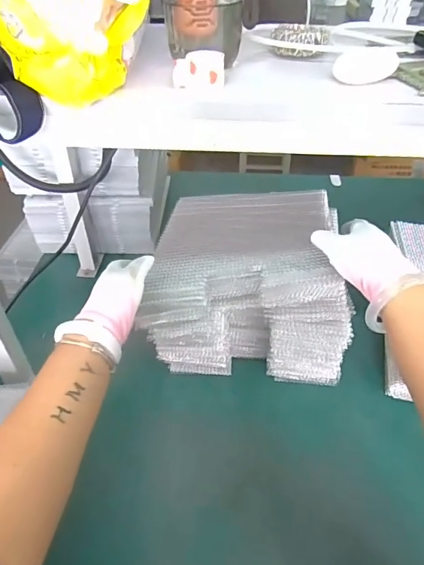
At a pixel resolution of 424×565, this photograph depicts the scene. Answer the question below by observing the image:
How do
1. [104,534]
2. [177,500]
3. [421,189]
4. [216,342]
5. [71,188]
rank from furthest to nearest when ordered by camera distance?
[421,189] > [71,188] > [216,342] > [177,500] > [104,534]

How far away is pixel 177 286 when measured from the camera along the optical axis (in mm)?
560

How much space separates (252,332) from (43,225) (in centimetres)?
50.0

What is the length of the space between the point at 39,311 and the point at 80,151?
320 mm

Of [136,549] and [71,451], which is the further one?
[136,549]

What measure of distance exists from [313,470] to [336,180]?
80.6cm

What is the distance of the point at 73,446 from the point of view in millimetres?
389

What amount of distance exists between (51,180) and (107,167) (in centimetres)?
18.5

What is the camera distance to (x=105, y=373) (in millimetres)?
433

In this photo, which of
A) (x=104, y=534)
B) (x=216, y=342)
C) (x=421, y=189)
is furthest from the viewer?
(x=421, y=189)

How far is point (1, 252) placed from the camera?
1412 mm

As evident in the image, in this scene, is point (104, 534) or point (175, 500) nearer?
point (104, 534)

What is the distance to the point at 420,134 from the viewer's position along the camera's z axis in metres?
0.415

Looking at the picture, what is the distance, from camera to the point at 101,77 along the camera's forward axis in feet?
1.167

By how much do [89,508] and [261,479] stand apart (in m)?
0.221

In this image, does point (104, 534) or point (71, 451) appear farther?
point (104, 534)

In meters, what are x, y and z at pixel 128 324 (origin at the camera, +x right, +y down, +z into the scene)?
(-0.093, 0.047, 0.471)

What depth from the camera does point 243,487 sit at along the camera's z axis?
1.794 feet

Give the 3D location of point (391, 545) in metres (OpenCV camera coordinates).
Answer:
(0.215, 0.316, 0.511)

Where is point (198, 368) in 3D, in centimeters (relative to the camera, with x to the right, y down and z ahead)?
(-2.1, 13.8, 68.2)

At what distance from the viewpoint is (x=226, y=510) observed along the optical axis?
0.523 meters

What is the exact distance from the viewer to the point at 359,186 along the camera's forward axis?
44.03 inches
